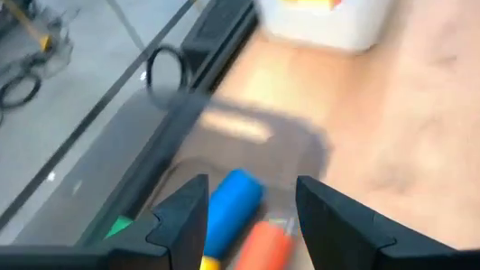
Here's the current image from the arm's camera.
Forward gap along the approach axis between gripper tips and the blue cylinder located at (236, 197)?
about 7.8cm
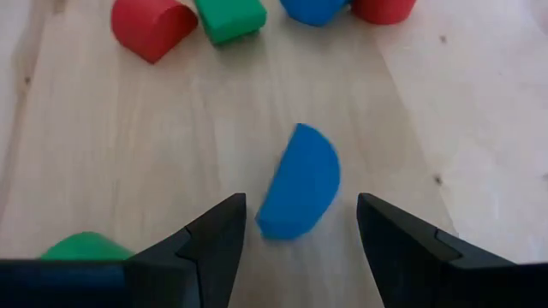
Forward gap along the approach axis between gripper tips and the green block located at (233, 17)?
about 5.6cm
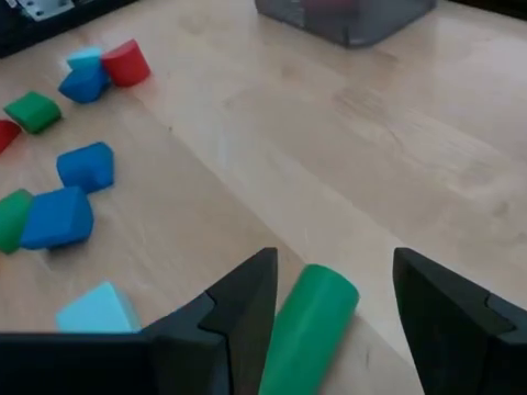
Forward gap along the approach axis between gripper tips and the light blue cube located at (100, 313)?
about 4.5cm
